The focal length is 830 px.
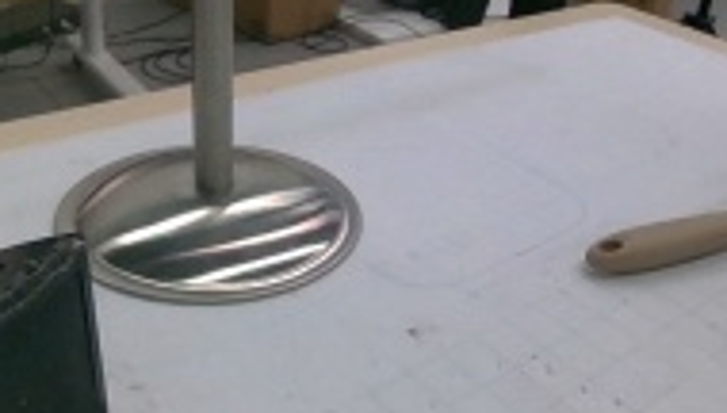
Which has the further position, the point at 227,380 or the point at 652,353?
the point at 652,353

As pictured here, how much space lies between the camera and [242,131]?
1.700ft

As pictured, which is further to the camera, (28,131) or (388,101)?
(388,101)

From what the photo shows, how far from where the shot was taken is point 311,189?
449 millimetres

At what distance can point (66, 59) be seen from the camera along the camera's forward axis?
2.27 m

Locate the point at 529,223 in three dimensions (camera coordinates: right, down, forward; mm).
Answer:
(91, 9, 446)

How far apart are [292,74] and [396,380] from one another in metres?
0.33

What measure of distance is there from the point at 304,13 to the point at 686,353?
223.8 cm

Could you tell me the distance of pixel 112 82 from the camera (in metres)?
2.08

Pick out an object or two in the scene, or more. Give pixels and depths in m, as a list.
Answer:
- spoon [713,235]: 0.421 m

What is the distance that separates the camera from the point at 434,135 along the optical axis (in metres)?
0.53

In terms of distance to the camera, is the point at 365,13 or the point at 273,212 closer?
the point at 273,212

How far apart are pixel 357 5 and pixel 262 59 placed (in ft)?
1.79

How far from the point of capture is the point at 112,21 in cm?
253.0

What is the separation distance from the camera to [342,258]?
0.40 meters

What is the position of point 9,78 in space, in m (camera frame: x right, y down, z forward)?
(-0.878, -0.319, 2.126)

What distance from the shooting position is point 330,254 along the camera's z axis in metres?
0.40

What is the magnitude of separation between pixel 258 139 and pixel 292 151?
2.5 centimetres
